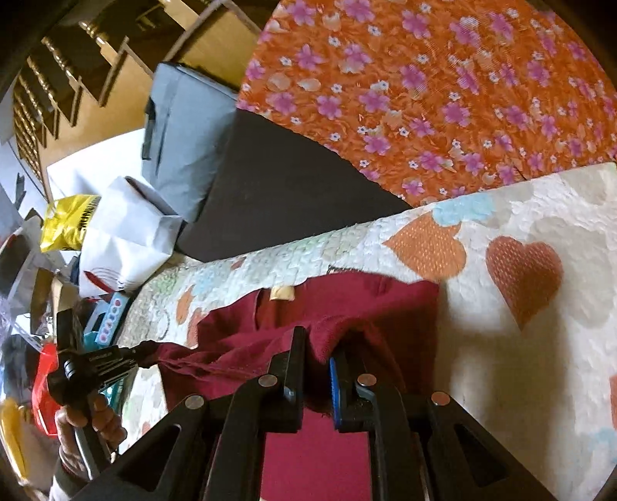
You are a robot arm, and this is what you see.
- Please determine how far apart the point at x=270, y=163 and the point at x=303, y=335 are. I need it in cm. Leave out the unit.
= 30.4
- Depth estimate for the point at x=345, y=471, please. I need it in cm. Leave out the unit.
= 14.4
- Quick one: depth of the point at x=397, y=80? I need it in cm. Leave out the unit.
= 17.9
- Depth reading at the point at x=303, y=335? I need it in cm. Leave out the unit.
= 10.9
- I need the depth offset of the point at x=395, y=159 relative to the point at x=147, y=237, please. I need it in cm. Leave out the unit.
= -33.0
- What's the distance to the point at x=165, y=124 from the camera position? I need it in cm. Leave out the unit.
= 35.0
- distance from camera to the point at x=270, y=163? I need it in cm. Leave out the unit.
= 33.3
